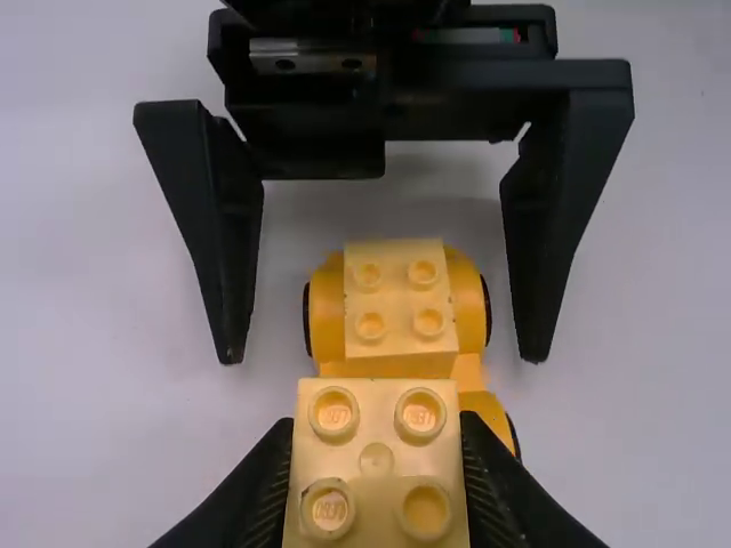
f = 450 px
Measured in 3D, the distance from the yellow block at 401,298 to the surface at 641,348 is 9.7 cm.
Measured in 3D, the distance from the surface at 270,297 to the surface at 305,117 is 7.0 cm.
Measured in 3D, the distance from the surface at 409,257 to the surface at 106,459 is 12.0 cm.
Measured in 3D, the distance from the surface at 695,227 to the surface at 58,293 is 26.6 cm.
